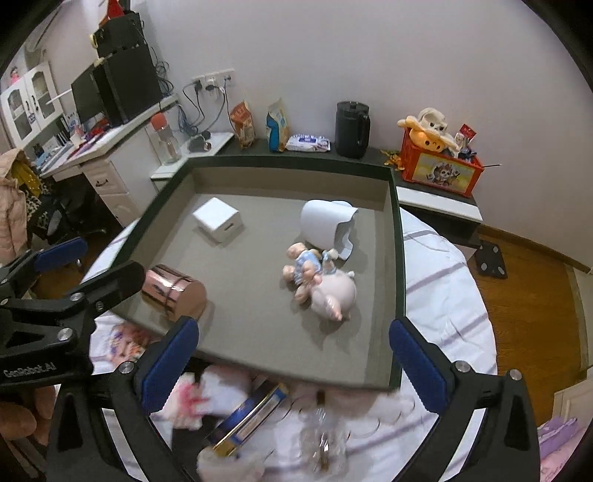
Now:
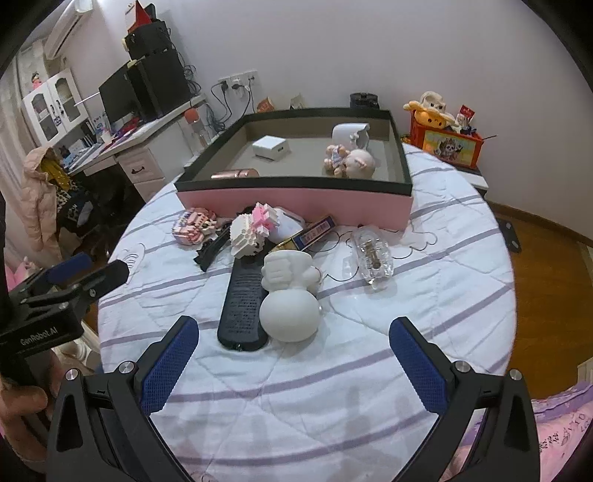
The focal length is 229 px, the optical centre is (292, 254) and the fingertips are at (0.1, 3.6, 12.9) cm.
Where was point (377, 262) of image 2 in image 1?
[327, 467]
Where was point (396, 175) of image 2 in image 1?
[385, 294]
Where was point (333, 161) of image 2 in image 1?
[296, 275]
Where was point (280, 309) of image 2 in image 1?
out of view
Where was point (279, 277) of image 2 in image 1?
out of view
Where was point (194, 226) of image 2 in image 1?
[124, 359]
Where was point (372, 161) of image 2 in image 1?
[352, 298]
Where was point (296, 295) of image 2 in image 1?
out of view
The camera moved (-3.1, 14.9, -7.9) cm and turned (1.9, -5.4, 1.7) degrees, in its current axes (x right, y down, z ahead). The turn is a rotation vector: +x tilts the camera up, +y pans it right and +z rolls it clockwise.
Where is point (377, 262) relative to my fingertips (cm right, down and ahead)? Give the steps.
In image 1: (327, 467)
Lens distortion: too large to triangulate
Estimated depth ≈ 18.0 cm
Right of the camera ≈ 7.1 cm
Down from the camera ≈ 0.7 cm
From the fingertips = (right, down, depth) - fingertips = (7.1, 0.7, 18.0) - (0.1, 3.6, 12.9) = (7.0, -2.9, 5.1) cm
If I closed now, would that point be between the fingertips? no
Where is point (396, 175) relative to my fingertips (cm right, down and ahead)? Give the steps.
In image 1: (385, 294)
Lens distortion: too large to triangulate
Estimated depth ≈ 27.1 cm
Right of the camera ≈ 13.9 cm
Down from the camera ≈ -10.6 cm
From the fingertips = (right, down, depth) - fingertips = (13.9, -10.6, 27.1) - (0.1, 3.6, 12.9) = (13.8, -14.2, 14.2) cm
If I closed now, would that point be between the fingertips? no
